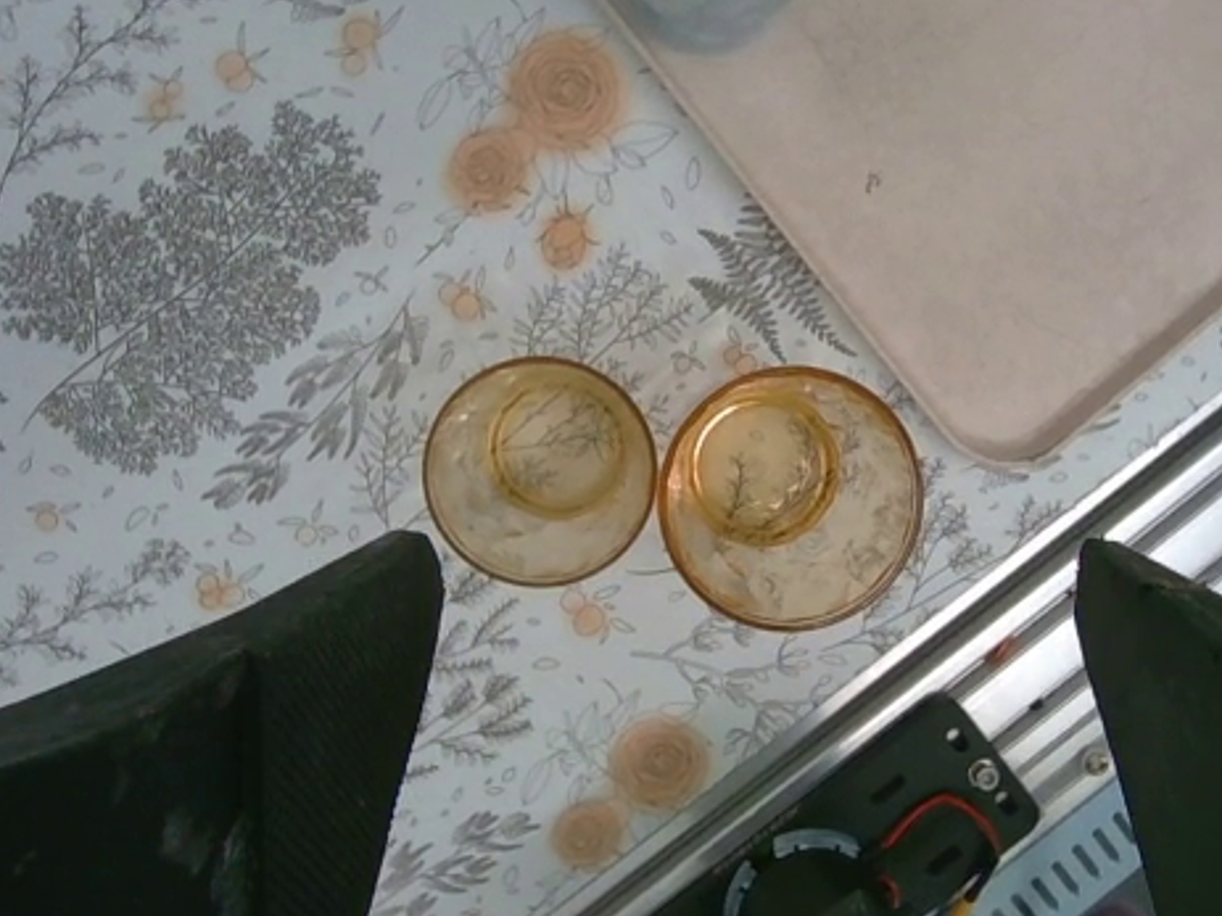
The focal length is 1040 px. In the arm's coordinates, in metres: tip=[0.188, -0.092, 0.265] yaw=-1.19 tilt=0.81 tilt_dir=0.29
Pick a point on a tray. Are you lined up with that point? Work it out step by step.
Tray: at (1152, 109)
Spot straight below the gripper: (697, 442)
Error right in the image ≈ 0.184 m
Error up in the image ≈ 0.129 m
Image right, in the arm's axes = (cos(yaw), sin(yaw)) = (cos(-1.19), sin(-1.19)) = (0.372, -0.928)
Image up, in the arm's axes = (-sin(yaw), cos(yaw)) = (0.928, 0.372)
Move = error right * image right + error up * image up = 0.184 * (0.372, -0.928) + 0.129 * (0.928, 0.372) = (0.188, -0.123) m
Target = tip + move = (0.188, -0.092) + (0.188, -0.123) = (0.376, -0.215) m
Distance to move = sqrt(0.188^2 + (-0.123)^2) = 0.225 m
Lined up (within 0.02 m)? 0.225 >= 0.02, so no
